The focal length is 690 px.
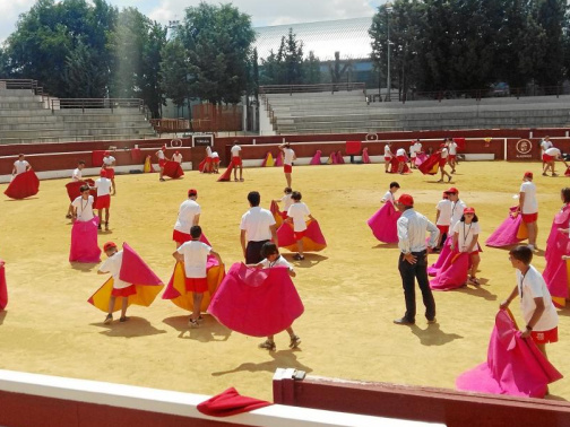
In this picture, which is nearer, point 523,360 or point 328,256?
point 523,360

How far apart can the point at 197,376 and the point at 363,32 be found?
63.7m

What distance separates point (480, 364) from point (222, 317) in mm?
2763

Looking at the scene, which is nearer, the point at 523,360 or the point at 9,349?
the point at 523,360

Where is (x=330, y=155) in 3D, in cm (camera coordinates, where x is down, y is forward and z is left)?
(-290, 3459, -228)

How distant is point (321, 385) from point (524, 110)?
140ft

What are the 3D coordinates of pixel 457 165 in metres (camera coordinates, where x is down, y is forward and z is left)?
(-2.13, 30.95, -7.63)

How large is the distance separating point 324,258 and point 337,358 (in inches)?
211

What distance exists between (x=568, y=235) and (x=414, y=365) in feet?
12.2

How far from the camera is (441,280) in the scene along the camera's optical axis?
1050 cm

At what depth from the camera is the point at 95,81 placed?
58256mm

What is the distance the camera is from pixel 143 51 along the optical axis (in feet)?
194

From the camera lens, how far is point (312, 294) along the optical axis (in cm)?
1035

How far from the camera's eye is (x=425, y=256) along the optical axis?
8750mm

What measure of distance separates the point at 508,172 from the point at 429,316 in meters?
20.7

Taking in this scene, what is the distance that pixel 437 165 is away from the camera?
25.0 m

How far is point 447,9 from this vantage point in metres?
46.7

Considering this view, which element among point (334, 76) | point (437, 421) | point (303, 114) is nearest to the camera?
point (437, 421)

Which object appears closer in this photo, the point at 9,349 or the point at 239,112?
the point at 9,349

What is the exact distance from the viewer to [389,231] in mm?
13974

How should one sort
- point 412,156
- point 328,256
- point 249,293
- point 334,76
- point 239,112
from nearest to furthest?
point 249,293, point 328,256, point 412,156, point 239,112, point 334,76

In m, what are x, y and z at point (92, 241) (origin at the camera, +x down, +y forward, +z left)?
(0.51, 12.56, 3.52)

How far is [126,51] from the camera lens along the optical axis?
59117 millimetres
